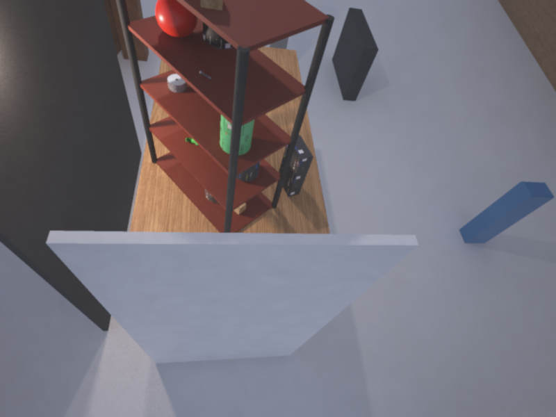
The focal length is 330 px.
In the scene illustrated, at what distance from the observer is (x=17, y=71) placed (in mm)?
729

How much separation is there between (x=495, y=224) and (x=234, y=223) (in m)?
1.596

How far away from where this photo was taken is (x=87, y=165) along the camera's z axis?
45.07 inches

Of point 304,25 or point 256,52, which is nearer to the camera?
point 304,25

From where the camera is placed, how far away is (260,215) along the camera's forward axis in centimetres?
96.8

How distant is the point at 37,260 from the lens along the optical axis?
83.3cm

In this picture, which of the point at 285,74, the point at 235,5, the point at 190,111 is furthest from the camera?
the point at 190,111

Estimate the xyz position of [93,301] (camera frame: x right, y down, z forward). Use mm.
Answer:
(-692, 350, 1232)

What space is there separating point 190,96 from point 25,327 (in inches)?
50.54

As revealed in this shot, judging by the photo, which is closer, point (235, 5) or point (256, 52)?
point (235, 5)

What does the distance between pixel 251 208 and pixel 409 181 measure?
158.4 centimetres

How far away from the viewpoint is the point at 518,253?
80.36 inches

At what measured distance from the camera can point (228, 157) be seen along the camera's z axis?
0.697 meters

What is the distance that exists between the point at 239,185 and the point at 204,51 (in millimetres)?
315

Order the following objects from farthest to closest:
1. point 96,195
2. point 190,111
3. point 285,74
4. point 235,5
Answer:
point 96,195
point 190,111
point 285,74
point 235,5

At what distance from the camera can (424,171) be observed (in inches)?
90.40

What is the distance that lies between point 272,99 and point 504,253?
204.9cm

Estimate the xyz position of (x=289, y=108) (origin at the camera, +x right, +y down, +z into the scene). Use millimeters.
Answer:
(44, -379, 1251)

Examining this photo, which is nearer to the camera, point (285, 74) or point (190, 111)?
point (285, 74)

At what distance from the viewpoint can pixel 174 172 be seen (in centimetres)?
98.9

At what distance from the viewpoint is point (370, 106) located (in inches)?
101.90

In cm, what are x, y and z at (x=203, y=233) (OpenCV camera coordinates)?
(-11.6, 3.9, 51.1)

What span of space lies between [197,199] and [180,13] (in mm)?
482
